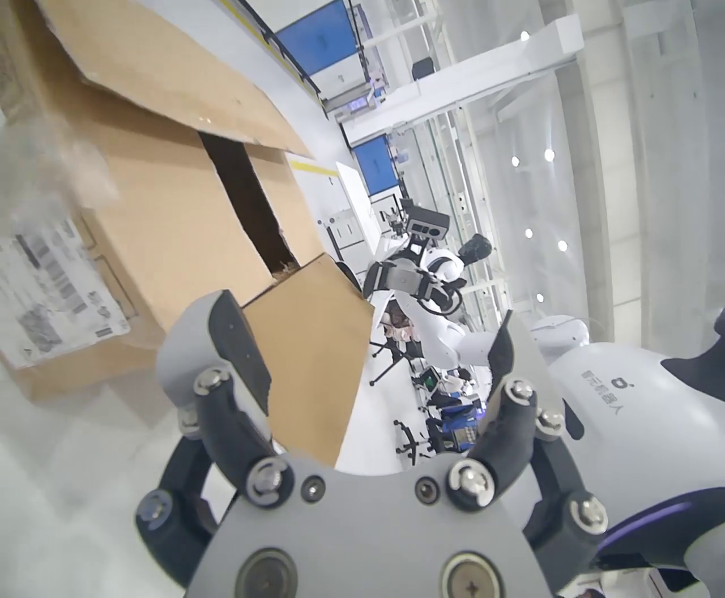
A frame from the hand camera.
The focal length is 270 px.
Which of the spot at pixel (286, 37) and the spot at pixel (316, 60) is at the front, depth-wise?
spot at pixel (286, 37)
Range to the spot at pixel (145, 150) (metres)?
0.15
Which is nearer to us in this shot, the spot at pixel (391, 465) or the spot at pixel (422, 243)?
spot at pixel (422, 243)
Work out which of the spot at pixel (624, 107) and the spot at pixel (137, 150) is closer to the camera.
spot at pixel (137, 150)
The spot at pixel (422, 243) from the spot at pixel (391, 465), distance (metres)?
3.03
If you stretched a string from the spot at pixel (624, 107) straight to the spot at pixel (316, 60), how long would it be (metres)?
4.27
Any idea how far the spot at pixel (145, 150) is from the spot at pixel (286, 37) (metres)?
4.47
